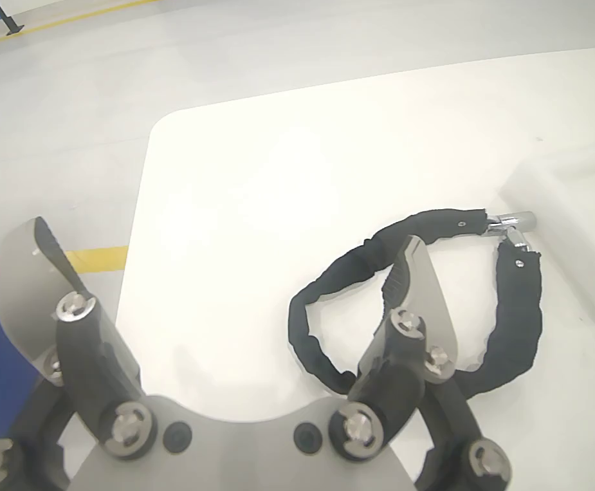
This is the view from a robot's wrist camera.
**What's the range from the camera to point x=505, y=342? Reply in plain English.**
10.8 inches.

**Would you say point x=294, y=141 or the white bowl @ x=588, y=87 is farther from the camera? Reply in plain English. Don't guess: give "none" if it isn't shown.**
none

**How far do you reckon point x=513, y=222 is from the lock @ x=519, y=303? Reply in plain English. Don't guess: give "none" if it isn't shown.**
approx 3.4 inches

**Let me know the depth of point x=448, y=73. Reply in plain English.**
I'd say 19.1 inches.

